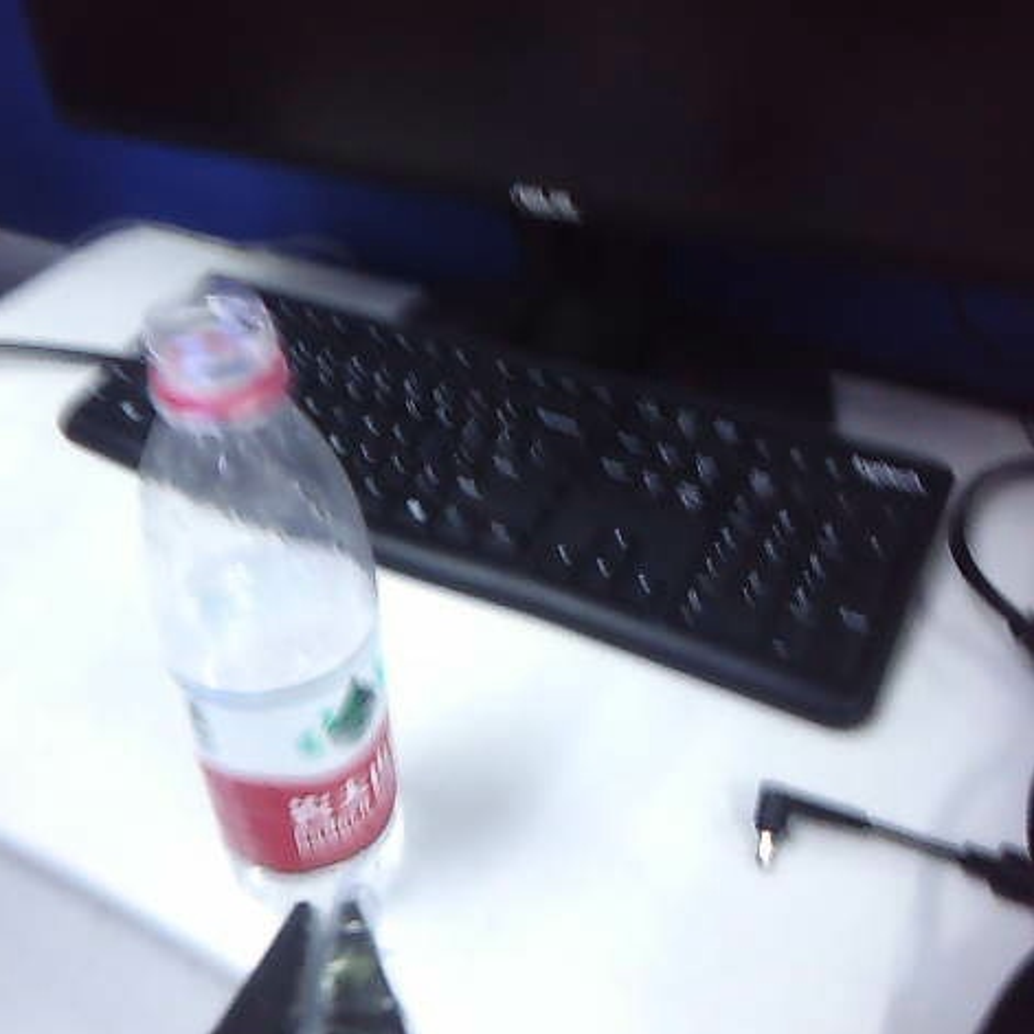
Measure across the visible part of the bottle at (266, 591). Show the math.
Real size ≈ 5.8 cm
Edge pixels: (155, 603), (373, 580)
Size in the image = sqrt((373 - 155)^2 + (603 - 580)^2) = 219 px
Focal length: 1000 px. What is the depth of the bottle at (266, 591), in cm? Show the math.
Depth = focal length * real size / size in the image = 1000 * 5.8 / 219 = 26.5 cm
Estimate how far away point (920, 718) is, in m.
0.396
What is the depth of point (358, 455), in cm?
50.7
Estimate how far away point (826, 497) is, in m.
0.453
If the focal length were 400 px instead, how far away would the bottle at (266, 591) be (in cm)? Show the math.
Depth = focal length * real size / size in the image = 400 * 5.8 / 219 = 10.6 cm
